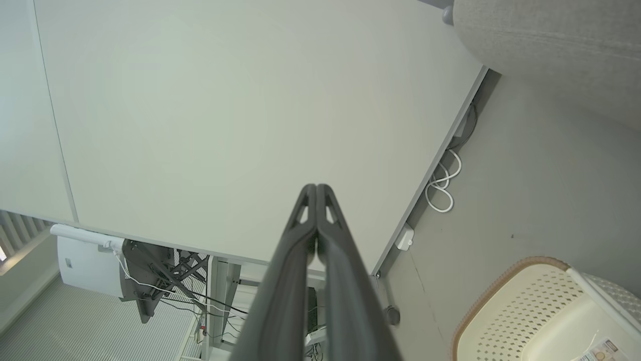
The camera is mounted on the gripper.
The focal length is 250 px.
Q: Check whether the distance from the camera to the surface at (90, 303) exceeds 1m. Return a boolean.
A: True
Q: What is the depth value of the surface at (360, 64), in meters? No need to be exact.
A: 0.64m.
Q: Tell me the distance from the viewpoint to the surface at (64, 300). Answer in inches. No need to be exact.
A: 79in.
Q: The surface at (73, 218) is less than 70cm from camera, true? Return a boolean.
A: False
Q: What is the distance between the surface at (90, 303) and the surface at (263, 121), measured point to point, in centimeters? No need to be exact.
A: 265cm.
